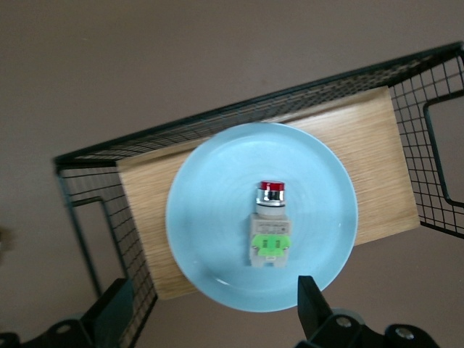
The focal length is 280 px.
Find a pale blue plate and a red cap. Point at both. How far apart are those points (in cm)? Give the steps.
Pale blue plate: pixel (212, 199), depth ≈ 28.3 cm
Red cap: pixel (266, 185), depth ≈ 26.5 cm
Offset across the image ≈ 5.4 cm
Depth offset = 28.3 − 26.5 = 1.8 cm
Distance = √(offset across the image² + depth offset²) = √(5.4² + 1.8²) = 5.7 cm
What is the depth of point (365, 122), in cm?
28.4
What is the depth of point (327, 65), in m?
0.44
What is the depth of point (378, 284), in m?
0.47
